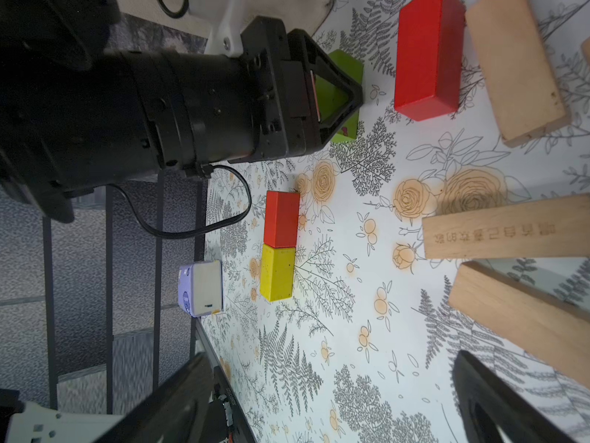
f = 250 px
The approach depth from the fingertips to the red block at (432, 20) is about one hundred nine millimetres.
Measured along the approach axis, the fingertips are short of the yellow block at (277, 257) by one hundred seventy-seven millimetres.
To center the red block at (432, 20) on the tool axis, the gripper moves fifty-six millimetres to the right and one hundred twenty millimetres up.
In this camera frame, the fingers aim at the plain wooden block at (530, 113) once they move up.
